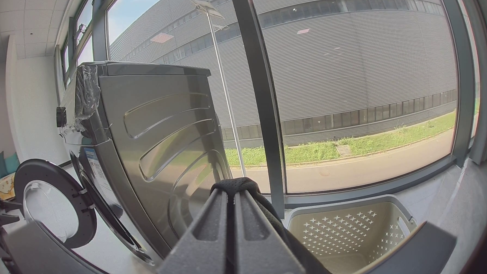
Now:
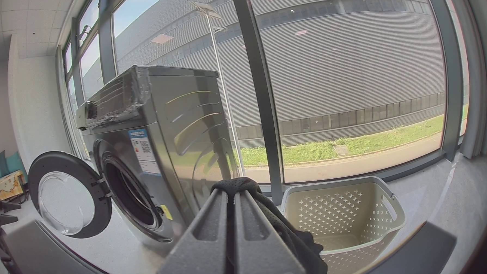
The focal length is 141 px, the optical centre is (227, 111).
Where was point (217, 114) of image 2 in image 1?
[210, 120]
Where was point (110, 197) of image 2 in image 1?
[93, 209]
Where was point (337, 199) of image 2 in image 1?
[348, 221]
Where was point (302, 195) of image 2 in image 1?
[308, 217]
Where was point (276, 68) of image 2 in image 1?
[279, 64]
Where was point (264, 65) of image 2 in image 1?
[264, 61]
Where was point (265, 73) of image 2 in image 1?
[266, 70]
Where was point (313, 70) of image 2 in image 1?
[322, 68]
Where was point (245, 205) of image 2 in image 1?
on the gripper
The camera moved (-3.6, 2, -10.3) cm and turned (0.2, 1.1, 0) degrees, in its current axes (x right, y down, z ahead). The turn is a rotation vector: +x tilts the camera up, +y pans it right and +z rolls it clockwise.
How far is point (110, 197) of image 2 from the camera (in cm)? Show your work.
Match in image 1: (93, 209)
Lens distortion: too large to triangulate
Depth: about 47.9 cm
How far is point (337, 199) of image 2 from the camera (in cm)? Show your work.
Match in image 1: (348, 221)
Lens distortion: too large to triangulate
Depth: about 41.1 cm
